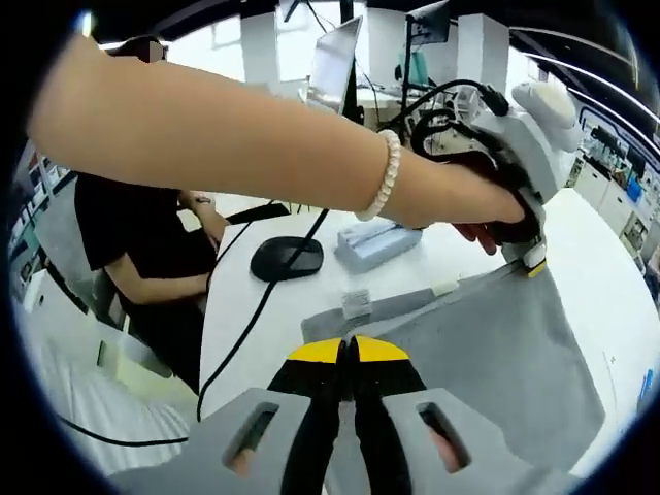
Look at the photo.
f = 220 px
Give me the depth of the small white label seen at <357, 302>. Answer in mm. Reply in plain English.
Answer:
The small white label seen at <357, 302> sits 215 mm from the camera.
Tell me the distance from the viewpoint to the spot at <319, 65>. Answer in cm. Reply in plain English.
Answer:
The range from the camera to the spot at <319, 65> is 45.4 cm.
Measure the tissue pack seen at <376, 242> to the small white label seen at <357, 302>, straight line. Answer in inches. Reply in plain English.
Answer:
Measured point to point, the tissue pack seen at <376, 242> and the small white label seen at <357, 302> are 3.6 in apart.
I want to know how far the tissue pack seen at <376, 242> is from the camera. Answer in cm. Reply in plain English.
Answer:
The distance between the lens and the tissue pack seen at <376, 242> is 27.8 cm.
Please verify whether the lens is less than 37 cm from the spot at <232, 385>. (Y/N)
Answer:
Y
